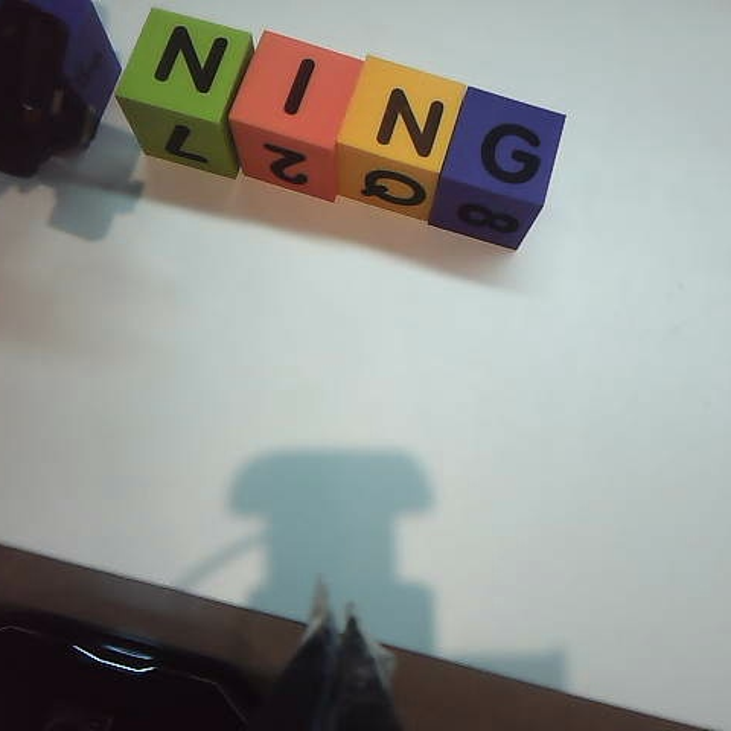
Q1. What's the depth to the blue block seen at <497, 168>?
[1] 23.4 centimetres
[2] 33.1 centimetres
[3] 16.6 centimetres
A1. 2

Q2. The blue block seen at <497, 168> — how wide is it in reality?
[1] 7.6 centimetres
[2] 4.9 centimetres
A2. 2

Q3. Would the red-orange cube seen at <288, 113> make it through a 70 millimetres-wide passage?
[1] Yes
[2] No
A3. 1

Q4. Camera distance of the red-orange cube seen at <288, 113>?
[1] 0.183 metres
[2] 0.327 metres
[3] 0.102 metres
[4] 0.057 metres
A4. 2

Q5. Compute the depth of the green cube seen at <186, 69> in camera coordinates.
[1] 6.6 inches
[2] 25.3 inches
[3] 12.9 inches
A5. 3

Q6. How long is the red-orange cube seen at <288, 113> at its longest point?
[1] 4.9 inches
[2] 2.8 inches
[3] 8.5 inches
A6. 2

